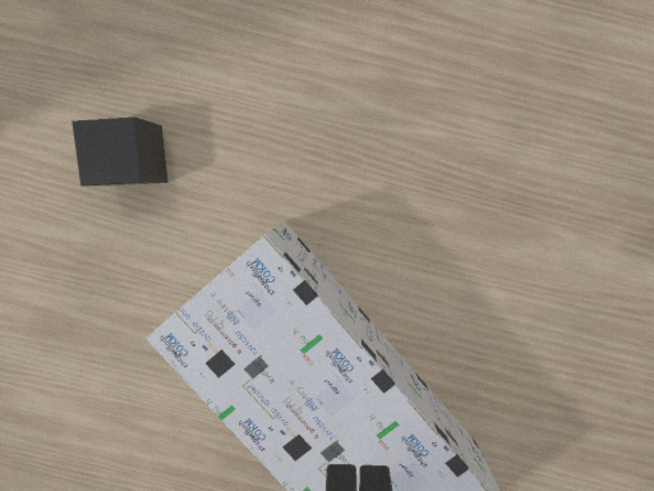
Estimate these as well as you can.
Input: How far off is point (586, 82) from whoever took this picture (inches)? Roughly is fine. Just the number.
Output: 10
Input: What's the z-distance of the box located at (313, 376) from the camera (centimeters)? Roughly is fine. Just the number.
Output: 22
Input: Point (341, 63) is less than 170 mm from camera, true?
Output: no
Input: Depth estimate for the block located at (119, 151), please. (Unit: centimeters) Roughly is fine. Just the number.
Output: 24
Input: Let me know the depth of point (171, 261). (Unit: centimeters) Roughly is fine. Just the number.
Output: 29
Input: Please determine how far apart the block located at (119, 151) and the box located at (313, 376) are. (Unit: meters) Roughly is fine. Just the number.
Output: 0.17
